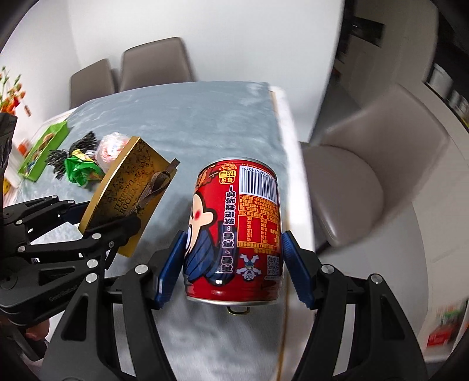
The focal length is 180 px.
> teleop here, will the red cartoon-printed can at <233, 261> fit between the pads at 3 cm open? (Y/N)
N.
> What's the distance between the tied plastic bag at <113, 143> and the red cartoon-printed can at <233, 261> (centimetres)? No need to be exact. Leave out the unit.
32
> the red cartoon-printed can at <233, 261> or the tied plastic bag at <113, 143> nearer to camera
red cartoon-printed can
